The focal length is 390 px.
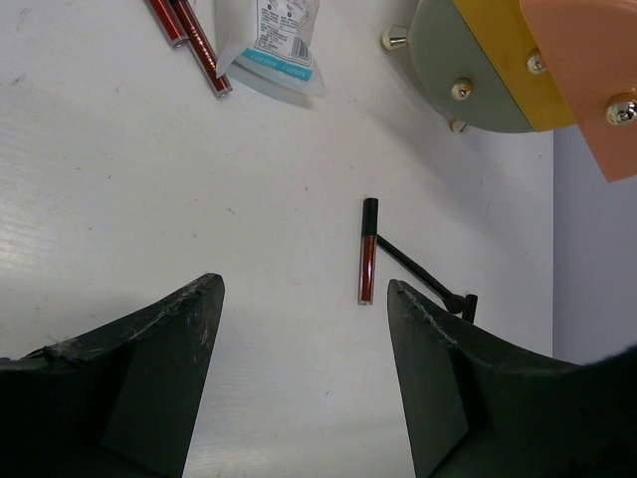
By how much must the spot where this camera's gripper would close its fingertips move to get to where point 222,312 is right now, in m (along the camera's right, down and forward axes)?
(-0.063, 0.033, 0.132)

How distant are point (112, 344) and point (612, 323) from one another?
817mm

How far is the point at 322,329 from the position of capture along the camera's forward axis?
0.342 metres

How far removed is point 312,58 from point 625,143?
0.892ft

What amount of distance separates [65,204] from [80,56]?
9.0 cm

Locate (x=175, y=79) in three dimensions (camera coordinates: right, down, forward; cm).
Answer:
(-9.9, -11.4, 27.0)

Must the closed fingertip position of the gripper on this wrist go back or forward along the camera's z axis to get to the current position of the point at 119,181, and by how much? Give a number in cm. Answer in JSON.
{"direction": "forward", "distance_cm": 9.2}

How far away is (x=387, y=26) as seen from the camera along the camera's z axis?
43.9cm

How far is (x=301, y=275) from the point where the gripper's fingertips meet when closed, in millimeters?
182

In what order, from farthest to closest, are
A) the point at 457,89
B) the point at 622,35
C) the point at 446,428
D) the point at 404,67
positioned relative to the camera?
the point at 404,67 > the point at 457,89 > the point at 622,35 > the point at 446,428

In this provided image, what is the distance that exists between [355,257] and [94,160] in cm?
23.2

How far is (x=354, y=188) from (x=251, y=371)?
0.195m

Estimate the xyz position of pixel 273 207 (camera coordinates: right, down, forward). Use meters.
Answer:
(-0.037, -0.028, 0.317)

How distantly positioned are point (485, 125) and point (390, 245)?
0.202 m

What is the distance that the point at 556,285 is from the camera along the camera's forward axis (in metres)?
0.745

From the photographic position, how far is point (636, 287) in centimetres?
65.8

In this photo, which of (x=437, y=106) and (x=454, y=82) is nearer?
(x=454, y=82)

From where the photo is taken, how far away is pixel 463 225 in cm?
51.8

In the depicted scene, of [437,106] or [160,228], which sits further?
[437,106]

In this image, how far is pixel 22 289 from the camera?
205 mm

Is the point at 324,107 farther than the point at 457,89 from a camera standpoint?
No

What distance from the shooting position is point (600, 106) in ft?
0.980

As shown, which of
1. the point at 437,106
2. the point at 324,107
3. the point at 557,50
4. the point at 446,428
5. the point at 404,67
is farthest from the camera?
the point at 437,106

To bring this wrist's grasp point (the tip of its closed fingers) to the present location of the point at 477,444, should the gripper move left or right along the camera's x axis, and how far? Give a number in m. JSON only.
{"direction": "right", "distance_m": 0.034}

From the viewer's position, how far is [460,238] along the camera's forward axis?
51.0 centimetres

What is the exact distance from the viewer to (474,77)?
412 mm

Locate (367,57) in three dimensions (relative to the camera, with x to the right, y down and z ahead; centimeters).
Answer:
(5.2, -19.6, 41.1)
